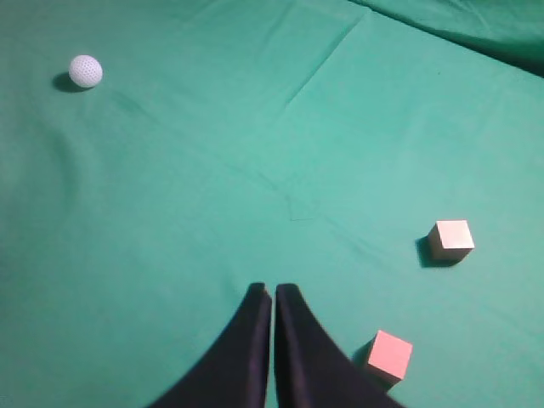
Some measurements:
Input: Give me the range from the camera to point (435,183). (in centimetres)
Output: 49.4 centimetres
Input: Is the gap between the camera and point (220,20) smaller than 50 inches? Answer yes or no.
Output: yes
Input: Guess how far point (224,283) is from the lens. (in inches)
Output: 16.8 inches
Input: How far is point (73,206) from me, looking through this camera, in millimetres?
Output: 479 millimetres
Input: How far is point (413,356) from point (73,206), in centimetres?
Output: 39.2 centimetres
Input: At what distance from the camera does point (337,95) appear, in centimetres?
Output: 57.9 centimetres
